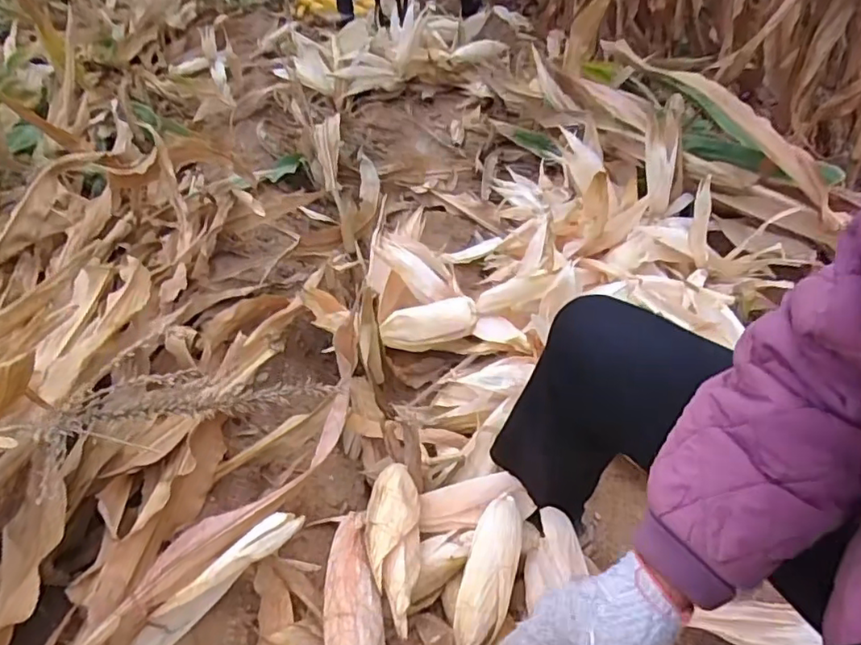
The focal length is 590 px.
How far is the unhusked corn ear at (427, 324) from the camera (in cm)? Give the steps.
Edges: (380, 337), (476, 316)
Real span ≈ 18.1 cm
Apparent span = √((476 - 380)² + (337 - 316)²) = 98 px
Distance from the camera = focal length · real span / apparent span = 590 · 18.1 / 98 = 109.0 cm
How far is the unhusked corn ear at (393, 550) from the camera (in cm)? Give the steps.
Edges: (402, 463), (399, 637)
Real span ≈ 22.8 cm
Apparent span = √((402 - 399)² + (637 - 463)²) = 174 px
Distance from the camera = focal length · real span / apparent span = 590 · 22.8 / 174 = 77.3 cm
